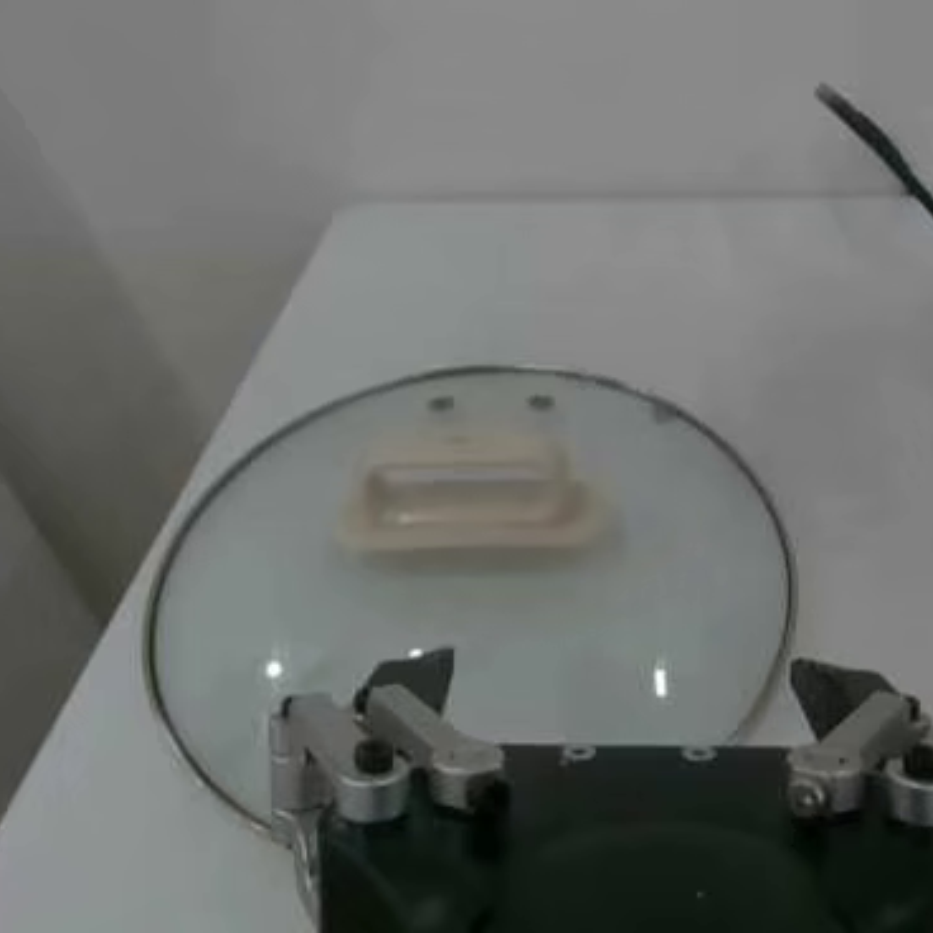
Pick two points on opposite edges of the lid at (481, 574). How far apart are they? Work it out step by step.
Physical size: about 28.0 cm
Opposite edges: (144, 635), (778, 521)
Apparent size = sqrt((778 - 144)^2 + (635 - 521)^2) = 644 px
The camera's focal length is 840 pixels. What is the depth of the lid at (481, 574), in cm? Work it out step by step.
Depth = focal length * physical size / apparent size = 840 * 28.0 / 644 = 36.5 cm
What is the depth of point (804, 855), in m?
0.135
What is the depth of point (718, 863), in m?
0.132
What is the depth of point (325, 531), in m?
0.383
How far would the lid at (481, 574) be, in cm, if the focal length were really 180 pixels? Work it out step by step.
Depth = focal length * physical size / apparent size = 180 * 28.0 / 644 = 7.8 cm
